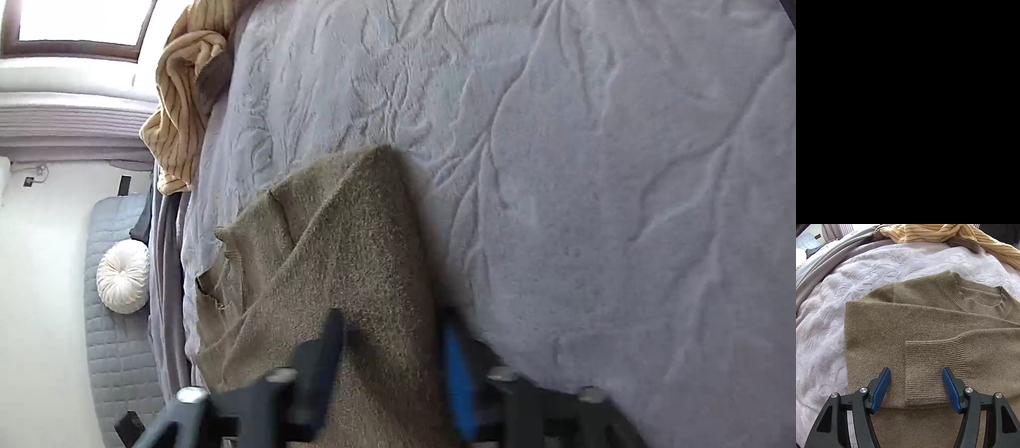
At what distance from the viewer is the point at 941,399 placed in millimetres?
106

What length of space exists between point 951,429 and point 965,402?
89 millimetres

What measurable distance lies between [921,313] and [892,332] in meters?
0.050

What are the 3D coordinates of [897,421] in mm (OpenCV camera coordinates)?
(-16, 114, 109)

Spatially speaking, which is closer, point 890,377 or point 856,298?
point 890,377

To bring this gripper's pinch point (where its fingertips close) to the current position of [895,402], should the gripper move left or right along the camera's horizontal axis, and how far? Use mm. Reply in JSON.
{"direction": "left", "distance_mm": 28}

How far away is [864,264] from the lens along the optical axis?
23.5 cm

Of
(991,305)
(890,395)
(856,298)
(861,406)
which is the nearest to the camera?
(861,406)

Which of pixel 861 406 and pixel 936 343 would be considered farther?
pixel 936 343

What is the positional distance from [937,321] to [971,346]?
6.0 cm

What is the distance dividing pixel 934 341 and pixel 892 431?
0.142 m

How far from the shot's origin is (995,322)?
138 mm

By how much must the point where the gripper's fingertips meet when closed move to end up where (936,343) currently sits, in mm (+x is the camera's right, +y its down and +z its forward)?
(27, -33, 8)

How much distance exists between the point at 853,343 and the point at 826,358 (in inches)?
2.70

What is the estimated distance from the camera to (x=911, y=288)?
6.37 inches

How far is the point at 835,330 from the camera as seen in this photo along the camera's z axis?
16.1cm

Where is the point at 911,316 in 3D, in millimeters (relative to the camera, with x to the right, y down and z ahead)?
(4, -27, 150)

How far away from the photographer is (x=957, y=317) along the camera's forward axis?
0.148 meters

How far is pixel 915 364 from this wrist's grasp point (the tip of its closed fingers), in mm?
6

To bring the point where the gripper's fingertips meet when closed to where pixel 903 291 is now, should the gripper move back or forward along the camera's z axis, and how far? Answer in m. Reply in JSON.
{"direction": "forward", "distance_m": 0.034}

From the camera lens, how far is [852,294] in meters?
0.200

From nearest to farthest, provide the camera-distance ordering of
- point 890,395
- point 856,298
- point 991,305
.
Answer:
1. point 890,395
2. point 991,305
3. point 856,298

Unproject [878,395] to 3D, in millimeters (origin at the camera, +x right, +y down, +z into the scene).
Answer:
(-26, 49, 78)

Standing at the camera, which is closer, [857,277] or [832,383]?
[832,383]

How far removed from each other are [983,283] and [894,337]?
225 millimetres

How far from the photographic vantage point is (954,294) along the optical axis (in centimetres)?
16.1

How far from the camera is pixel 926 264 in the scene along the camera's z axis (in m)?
0.205
